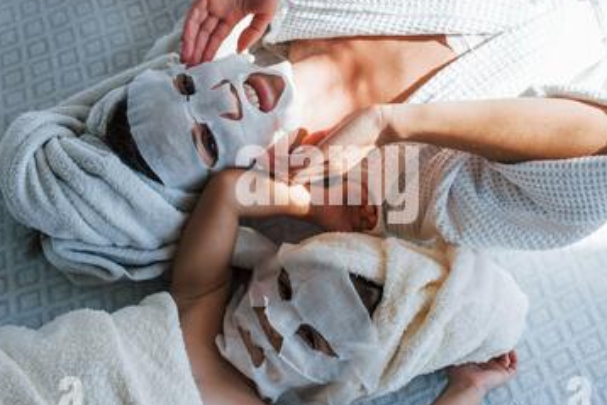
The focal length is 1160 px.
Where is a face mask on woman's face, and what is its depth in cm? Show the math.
Position in the image: (209, 116)
Edges: (133, 138), (292, 94)
Size in the image = √((292 - 133)² + (138 - 94)²) = 165 px
Actual size ≈ 18.5 cm
Distance = focal length × actual size / size in the image = 1160 × 18.5 / 165 = 130.1 cm
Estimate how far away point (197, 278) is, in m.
1.316
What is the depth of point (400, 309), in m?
1.267
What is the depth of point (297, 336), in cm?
127.8
